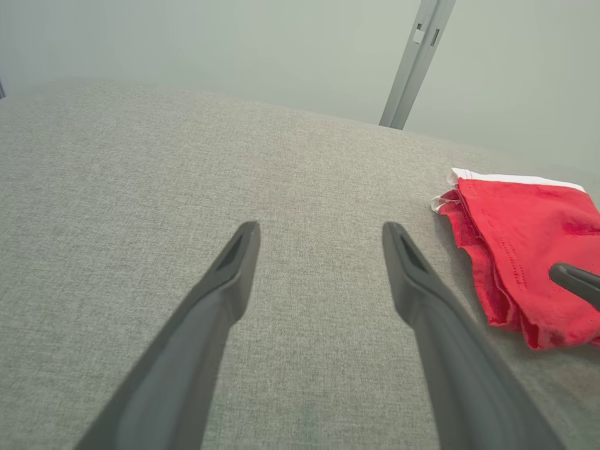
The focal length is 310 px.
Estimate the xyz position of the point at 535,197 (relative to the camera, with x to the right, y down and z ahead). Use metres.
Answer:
(0.213, -0.025, 0.260)

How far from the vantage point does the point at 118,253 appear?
0.193m

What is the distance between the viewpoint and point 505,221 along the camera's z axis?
0.236 meters

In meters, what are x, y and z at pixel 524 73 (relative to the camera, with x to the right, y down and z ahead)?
(0.532, -0.361, 0.672)

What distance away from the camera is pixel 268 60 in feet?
2.159

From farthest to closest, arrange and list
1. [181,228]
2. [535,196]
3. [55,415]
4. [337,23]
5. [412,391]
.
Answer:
[337,23] > [535,196] > [181,228] > [412,391] > [55,415]

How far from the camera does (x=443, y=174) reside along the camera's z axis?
349 millimetres

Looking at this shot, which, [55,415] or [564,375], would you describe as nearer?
[55,415]

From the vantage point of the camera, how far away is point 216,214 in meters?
0.232

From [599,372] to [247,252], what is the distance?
0.269 meters

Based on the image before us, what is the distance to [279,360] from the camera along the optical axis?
0.169 metres

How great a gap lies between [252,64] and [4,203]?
577 mm

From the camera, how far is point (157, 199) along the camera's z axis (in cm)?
23.2

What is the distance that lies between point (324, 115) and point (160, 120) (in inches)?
8.21

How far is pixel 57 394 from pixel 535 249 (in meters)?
0.308

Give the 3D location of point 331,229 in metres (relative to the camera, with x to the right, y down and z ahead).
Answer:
(0.026, 0.004, 0.243)

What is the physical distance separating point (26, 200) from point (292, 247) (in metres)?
0.187

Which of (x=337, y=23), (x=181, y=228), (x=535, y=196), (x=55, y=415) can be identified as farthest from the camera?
(x=337, y=23)

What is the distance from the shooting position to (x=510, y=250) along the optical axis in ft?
0.710

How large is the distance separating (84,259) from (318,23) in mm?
639

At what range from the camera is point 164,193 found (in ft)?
0.777

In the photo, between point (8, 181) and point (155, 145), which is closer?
point (8, 181)

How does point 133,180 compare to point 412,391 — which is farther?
point 133,180
